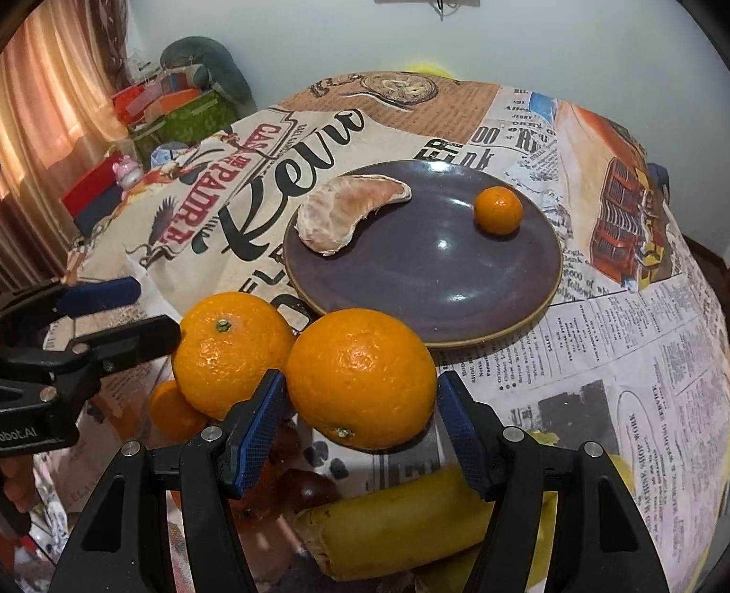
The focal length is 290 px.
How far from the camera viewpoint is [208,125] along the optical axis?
43.49 inches

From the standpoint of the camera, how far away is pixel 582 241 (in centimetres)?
18.9

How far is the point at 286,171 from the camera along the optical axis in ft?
0.915

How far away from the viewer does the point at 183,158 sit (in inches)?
11.68

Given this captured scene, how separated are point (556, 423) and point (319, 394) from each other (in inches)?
4.85

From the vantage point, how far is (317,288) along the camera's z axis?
0.171 m

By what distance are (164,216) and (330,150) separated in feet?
0.657

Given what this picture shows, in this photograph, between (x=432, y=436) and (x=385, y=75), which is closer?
(x=432, y=436)

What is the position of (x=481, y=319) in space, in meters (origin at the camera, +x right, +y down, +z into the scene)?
(0.062, 0.012, 0.148)

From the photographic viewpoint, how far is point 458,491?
8.5 cm

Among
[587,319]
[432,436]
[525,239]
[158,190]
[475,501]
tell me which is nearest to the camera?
[475,501]

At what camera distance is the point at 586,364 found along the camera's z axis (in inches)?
5.31

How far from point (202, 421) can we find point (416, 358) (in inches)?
4.38

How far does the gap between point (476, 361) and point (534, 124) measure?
366 millimetres

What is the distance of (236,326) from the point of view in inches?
4.66

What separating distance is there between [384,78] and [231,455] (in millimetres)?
554

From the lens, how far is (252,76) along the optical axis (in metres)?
1.083

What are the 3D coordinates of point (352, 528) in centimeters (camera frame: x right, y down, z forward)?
(-0.4, 8.0, 7.8)

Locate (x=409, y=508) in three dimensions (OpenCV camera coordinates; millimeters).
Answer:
(16, 74, 82)

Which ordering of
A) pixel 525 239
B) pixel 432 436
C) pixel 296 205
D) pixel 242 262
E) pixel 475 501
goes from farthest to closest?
pixel 296 205 > pixel 242 262 > pixel 525 239 > pixel 432 436 > pixel 475 501

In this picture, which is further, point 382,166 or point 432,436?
point 382,166

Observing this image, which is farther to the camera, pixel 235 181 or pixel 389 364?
pixel 235 181

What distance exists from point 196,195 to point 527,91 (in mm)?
558
